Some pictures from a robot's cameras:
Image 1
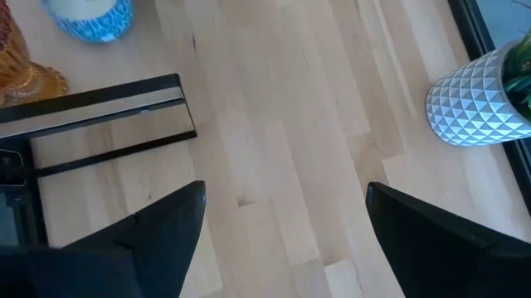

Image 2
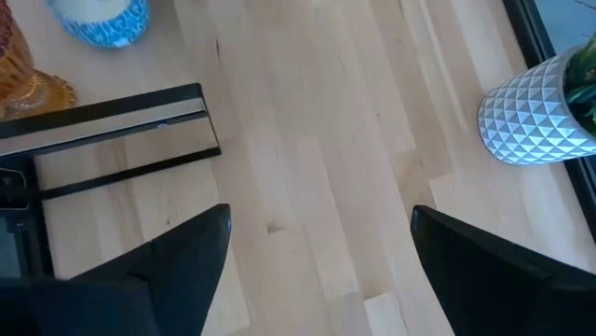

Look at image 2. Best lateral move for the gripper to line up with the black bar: left.
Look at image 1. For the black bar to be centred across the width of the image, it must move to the right.
